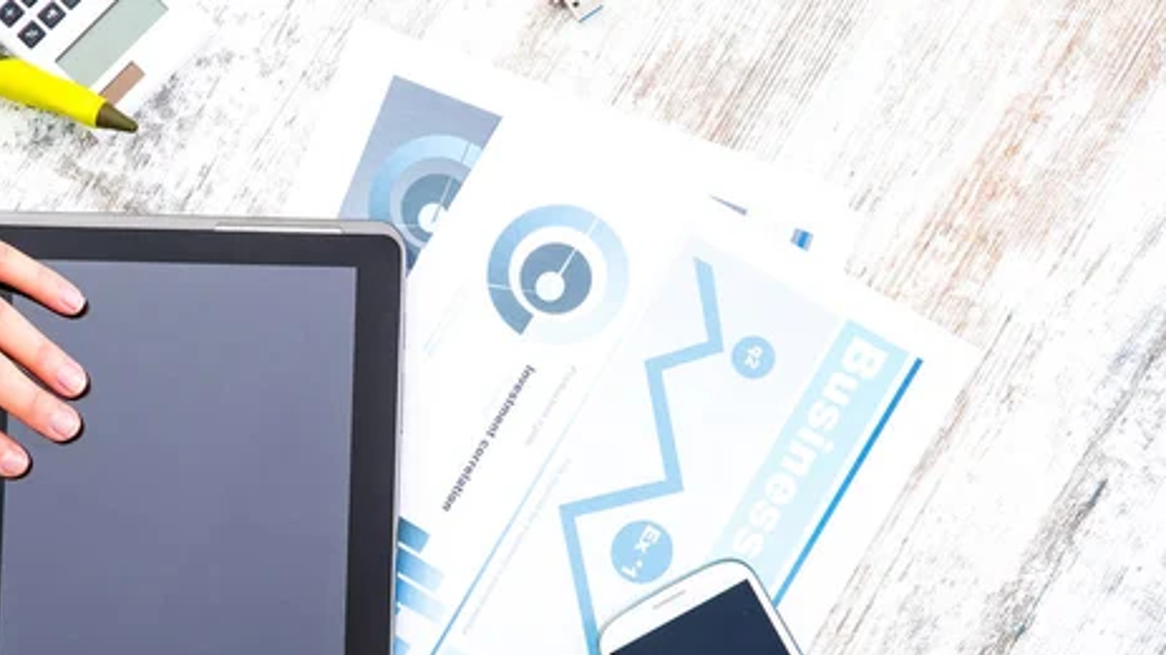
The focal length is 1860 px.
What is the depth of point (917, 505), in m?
0.731
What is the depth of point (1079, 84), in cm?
73.4
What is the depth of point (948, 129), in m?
0.735
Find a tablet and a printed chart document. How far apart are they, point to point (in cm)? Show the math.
Tablet: pixel (190, 558), depth ≈ 70.1 cm
Printed chart document: pixel (457, 117), depth ≈ 73.8 cm
Gap across the image ≈ 20.2 cm
Depth gap = 73.8 - 70.1 = 3.7 cm
Distance = sqrt(gap across the image^2 + depth gap^2) = sqrt(20.2^2 + 3.7^2) = 20.5 cm
